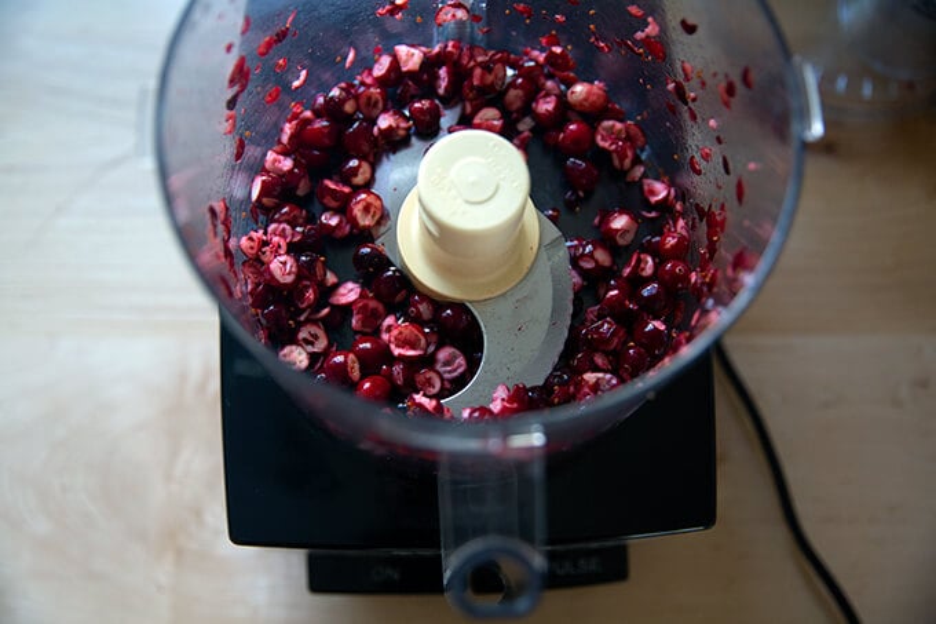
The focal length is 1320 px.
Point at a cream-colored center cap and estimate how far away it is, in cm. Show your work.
Position in the image: (470, 218)
Opposite edges: (457, 299), (482, 131)
Size in pixels = √((482 − 457)² + (299 − 131)²) = 170 px
Physical size ≈ 6.2 cm
Distance = focal length × physical size ÷ size in pixels = 1320 × 6.2 ÷ 170 = 48.1 cm
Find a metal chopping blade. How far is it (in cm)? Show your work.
Position in the image: (507, 314)
Opposite edges: (399, 152), (548, 372)
Size in pixels = √((548 − 399)² + (372 − 152)²) = 266 px
Physical size ≈ 10.3 cm
Distance = focal length × physical size ÷ size in pixels = 1320 × 10.3 ÷ 266 = 51.1 cm
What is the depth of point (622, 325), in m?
0.51
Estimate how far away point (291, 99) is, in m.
0.52
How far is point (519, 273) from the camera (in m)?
0.51
